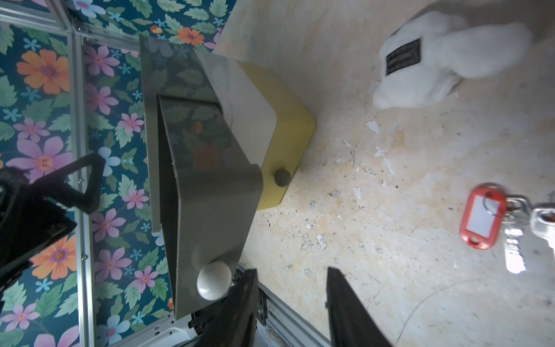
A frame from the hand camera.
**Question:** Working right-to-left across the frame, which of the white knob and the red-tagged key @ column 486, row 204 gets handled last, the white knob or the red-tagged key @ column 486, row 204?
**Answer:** the white knob

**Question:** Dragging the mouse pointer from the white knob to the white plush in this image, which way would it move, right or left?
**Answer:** right

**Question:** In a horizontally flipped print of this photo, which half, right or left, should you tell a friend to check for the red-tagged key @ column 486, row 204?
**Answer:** left

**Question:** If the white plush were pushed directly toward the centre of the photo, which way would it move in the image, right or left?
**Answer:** left

